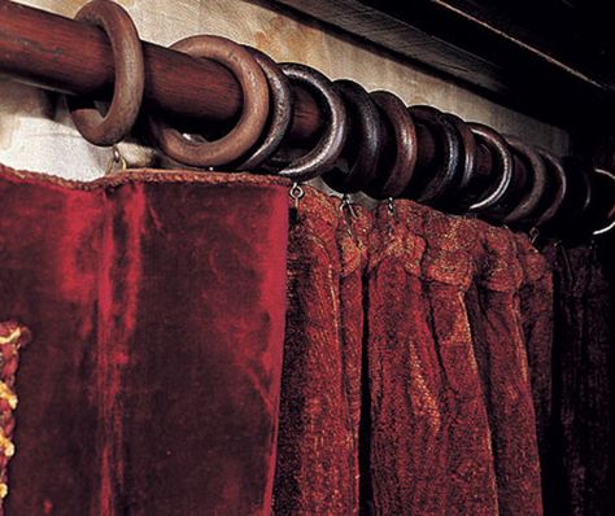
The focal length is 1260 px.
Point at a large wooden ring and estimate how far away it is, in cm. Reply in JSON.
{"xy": [245, 119], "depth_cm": 80.6}
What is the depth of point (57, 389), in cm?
75.4
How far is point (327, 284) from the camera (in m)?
0.865
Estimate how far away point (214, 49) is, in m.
0.817
